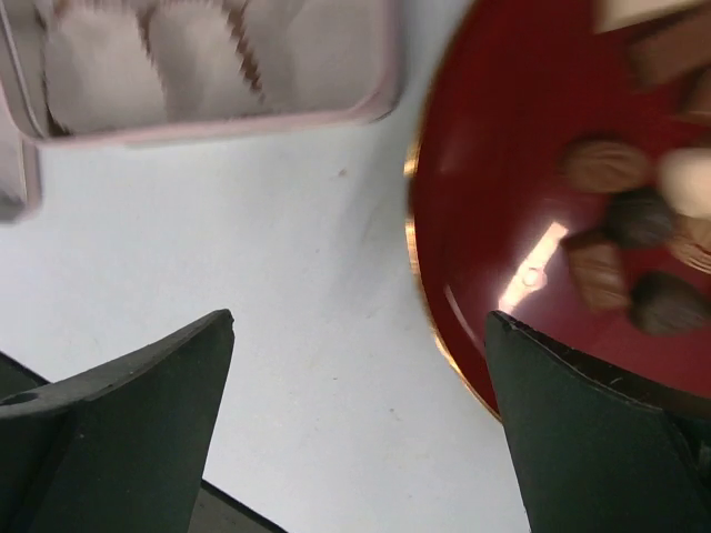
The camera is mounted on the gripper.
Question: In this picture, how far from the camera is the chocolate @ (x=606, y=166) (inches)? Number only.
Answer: 7.4

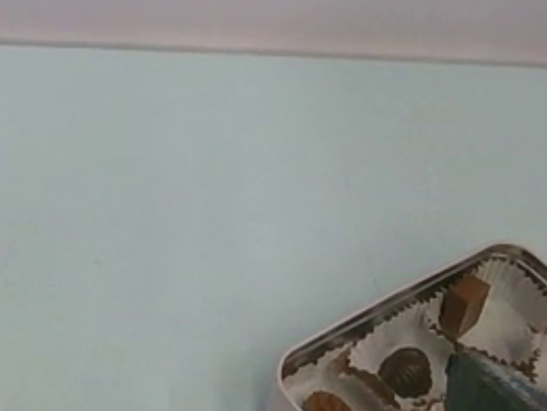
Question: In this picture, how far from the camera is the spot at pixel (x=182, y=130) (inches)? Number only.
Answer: 23.9

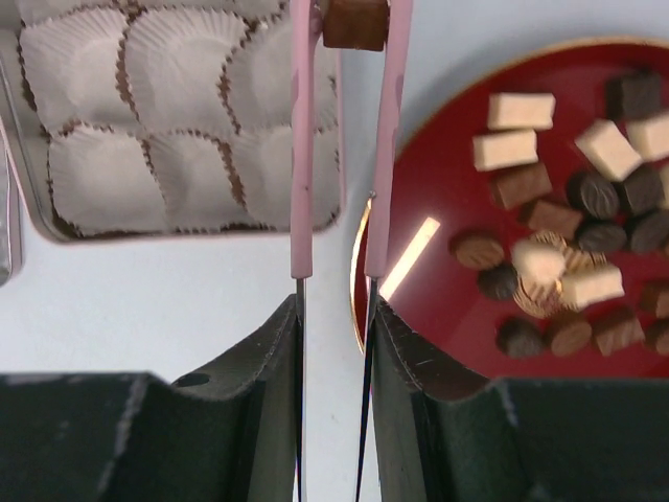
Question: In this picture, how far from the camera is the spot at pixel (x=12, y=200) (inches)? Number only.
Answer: 11.0

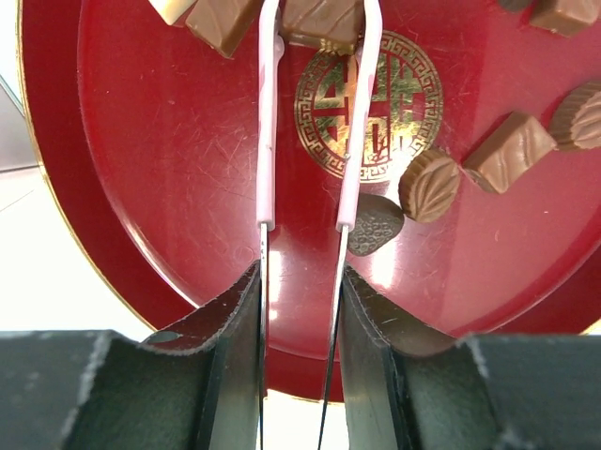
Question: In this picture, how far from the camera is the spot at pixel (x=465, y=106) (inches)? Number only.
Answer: 6.8

